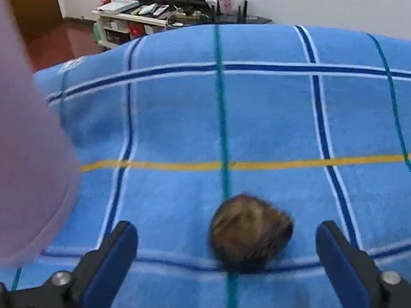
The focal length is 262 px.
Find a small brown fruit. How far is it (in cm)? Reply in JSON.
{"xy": [250, 232], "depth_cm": 12.7}
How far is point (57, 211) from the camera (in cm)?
15.0
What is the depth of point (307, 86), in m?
0.203
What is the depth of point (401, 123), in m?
0.198
